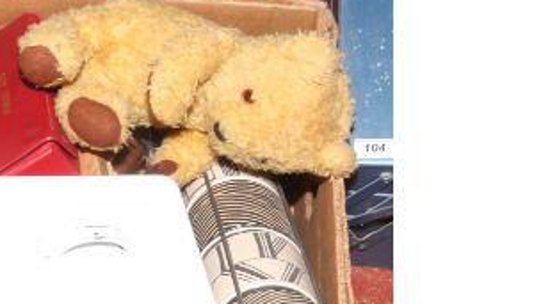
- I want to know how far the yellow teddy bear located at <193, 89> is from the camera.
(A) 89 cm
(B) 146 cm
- B
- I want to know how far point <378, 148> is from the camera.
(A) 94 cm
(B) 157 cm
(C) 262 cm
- B
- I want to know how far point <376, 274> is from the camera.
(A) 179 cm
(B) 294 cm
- A
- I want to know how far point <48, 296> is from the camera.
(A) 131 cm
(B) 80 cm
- A
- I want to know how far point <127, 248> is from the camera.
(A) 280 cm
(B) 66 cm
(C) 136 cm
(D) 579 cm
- C
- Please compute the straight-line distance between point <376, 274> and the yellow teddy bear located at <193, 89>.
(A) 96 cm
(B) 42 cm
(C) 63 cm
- B
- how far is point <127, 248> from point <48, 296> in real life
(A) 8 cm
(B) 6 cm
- A
